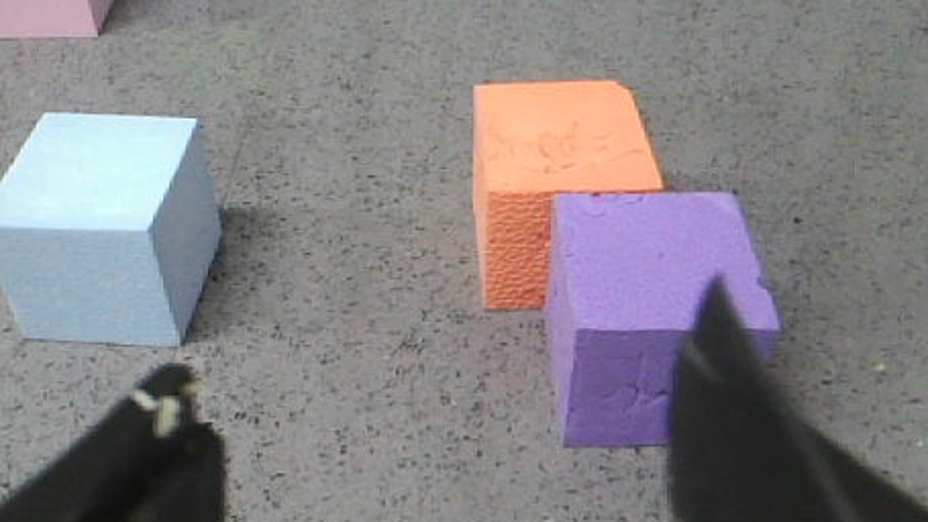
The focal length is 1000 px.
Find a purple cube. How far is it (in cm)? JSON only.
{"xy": [635, 257], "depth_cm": 31.3}
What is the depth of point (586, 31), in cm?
52.2
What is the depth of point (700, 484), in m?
0.104
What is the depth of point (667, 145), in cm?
44.8
